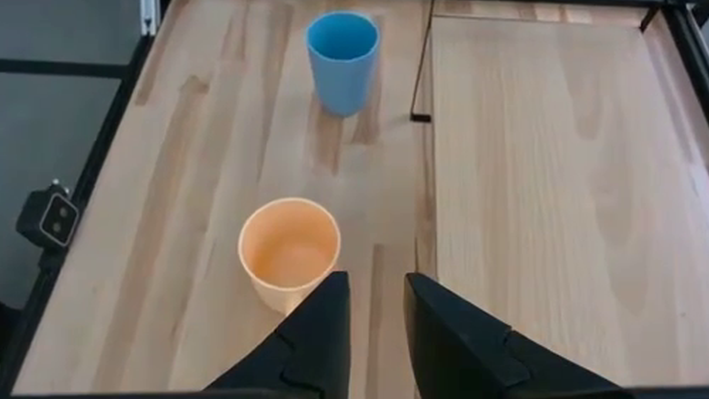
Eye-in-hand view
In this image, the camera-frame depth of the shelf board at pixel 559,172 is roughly 13.8 in.
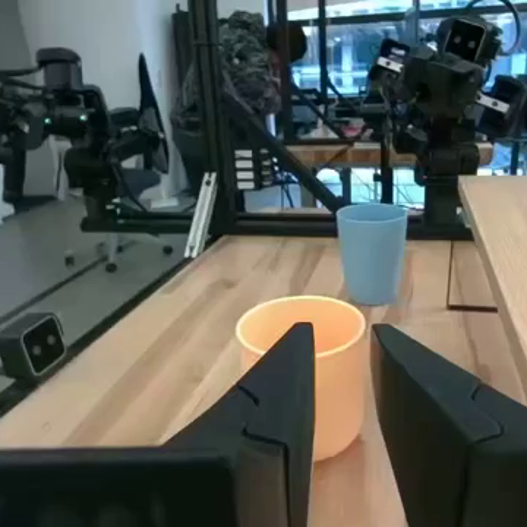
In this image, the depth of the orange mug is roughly 11.7 in.
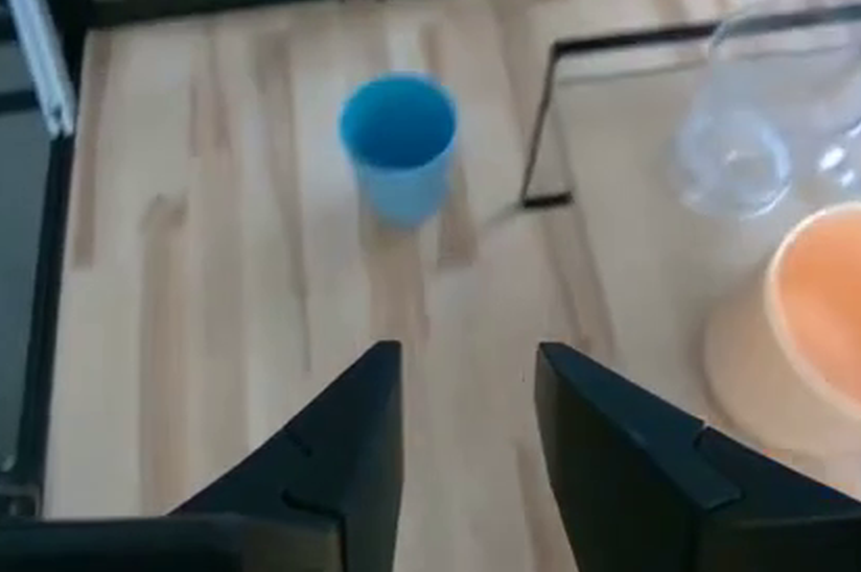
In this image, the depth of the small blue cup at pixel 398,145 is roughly 19.6 in.
